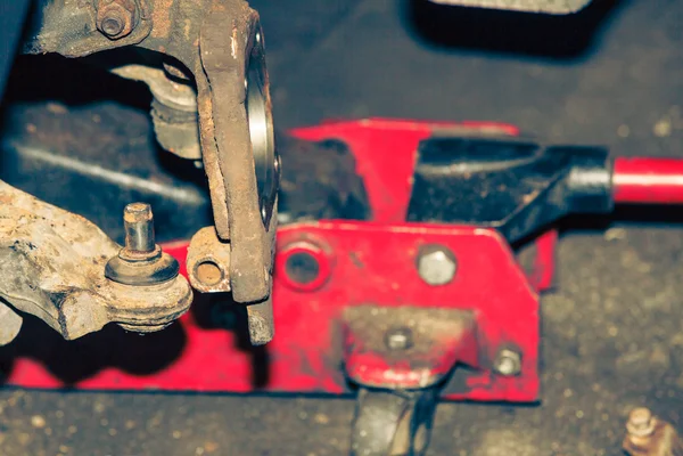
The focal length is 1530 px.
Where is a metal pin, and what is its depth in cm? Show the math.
Pixel: (139, 227)
Opposite edges: (136, 203), (141, 251)
Apparent size = √((141 − 136)² + (251 − 203)²) = 48 px
Actual size ≈ 2.5 cm
Depth = focal length × actual size ÷ apparent size = 1530 × 2.5 ÷ 48 = 79.7 cm
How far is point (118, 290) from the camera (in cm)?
79.6
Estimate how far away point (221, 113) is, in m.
0.74
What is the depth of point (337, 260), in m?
0.95
